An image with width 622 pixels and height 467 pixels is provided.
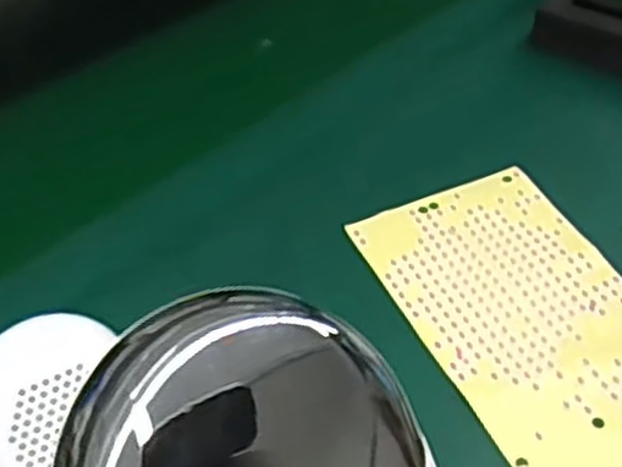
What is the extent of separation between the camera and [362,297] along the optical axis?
436mm

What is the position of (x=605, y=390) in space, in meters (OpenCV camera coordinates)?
(0.138, 0.073, 0.394)

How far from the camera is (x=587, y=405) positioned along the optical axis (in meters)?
0.389

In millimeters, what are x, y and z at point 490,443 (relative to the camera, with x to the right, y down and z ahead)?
(80, 91, 378)

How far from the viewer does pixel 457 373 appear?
40.3 cm

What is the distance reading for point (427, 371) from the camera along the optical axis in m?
0.404

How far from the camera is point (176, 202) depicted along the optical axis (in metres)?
0.504

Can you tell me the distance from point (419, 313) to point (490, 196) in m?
0.096

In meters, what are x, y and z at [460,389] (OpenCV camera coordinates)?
(0.070, 0.071, 0.396)

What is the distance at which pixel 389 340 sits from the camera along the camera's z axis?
1.364ft

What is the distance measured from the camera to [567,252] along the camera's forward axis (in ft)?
1.490

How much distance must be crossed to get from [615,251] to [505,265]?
0.212ft

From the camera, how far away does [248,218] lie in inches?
19.07

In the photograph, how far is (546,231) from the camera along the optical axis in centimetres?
46.6
